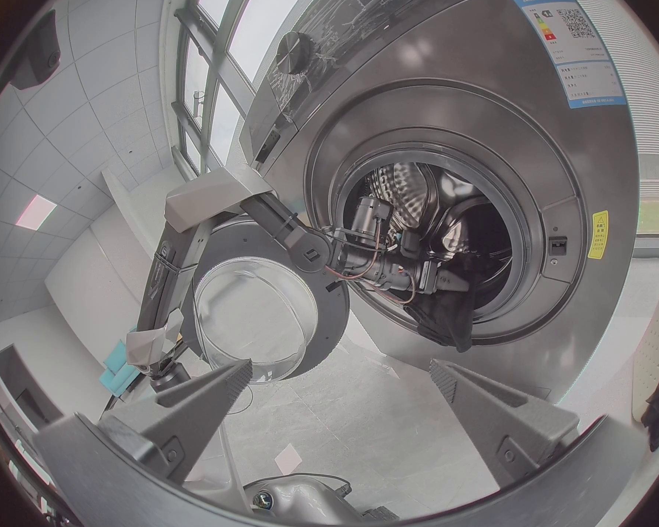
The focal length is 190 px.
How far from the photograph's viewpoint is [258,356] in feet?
1.514

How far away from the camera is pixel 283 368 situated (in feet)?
1.414

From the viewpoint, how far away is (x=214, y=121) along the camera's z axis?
166.6cm

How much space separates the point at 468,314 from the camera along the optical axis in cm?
26.8

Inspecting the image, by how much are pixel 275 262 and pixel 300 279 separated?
6.5cm

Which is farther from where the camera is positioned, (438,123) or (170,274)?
(170,274)

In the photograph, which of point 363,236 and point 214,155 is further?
point 214,155

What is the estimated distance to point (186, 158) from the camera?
9.616 feet

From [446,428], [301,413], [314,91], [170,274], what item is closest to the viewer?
[314,91]

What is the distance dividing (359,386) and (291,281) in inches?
19.54

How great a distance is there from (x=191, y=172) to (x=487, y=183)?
429.1cm

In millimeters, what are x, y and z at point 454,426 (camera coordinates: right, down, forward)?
(323, 427, 344)

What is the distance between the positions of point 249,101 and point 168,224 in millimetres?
1400

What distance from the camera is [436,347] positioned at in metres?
0.396

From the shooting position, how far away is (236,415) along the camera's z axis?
0.765 m

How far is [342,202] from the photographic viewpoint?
12.51 inches

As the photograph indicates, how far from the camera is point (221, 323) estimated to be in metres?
0.411

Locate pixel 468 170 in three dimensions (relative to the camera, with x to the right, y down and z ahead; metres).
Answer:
(0.143, -0.097, 0.159)

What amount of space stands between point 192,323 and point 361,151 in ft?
1.683

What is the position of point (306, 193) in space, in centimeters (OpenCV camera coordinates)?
(-4.4, -13.8, 36.3)

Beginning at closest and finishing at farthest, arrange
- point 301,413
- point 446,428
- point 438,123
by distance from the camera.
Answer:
point 438,123 → point 446,428 → point 301,413

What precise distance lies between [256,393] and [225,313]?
0.727 metres

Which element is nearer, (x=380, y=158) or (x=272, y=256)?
(x=380, y=158)
